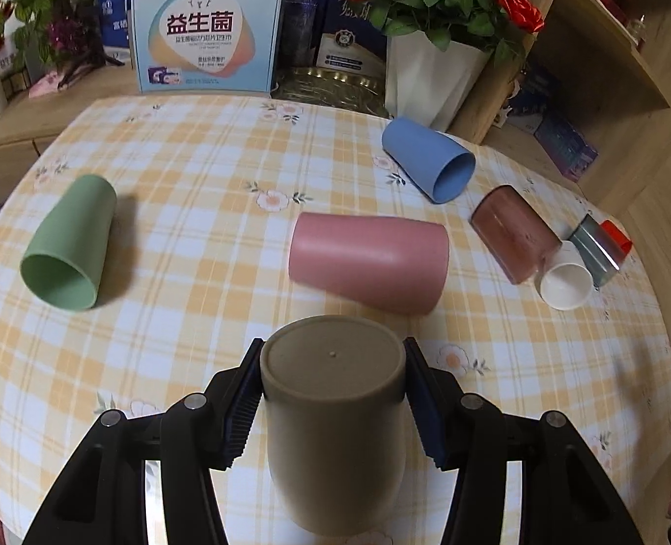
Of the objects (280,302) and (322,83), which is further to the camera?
(322,83)

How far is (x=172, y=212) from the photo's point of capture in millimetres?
248

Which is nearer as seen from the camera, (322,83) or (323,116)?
(323,116)

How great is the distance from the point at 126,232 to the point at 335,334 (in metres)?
0.229

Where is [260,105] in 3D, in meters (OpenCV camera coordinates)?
(-0.108, -0.239, 0.378)

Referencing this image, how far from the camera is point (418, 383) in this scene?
0.302 ft

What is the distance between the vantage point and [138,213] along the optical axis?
239 mm

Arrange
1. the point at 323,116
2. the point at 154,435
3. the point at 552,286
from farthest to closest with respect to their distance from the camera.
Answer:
the point at 323,116
the point at 552,286
the point at 154,435

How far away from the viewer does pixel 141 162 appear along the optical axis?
0.904 ft

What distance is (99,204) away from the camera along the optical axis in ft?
0.614

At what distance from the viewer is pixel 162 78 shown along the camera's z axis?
15.95 inches

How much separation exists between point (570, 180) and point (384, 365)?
31.37 inches

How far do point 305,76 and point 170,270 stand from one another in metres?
0.500

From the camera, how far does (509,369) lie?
0.231 m

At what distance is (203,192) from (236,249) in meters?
0.079

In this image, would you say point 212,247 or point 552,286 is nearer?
point 212,247

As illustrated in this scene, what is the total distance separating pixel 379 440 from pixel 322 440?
0.80 inches

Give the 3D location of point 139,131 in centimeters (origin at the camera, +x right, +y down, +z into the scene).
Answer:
(-26.0, -18.6, 30.7)

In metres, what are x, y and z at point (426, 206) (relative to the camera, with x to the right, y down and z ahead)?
(0.102, -0.073, 0.322)

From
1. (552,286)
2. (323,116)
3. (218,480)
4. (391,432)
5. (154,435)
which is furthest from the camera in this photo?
(323,116)

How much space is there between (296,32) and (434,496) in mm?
719

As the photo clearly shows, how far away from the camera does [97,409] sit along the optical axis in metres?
0.146

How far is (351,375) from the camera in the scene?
94mm
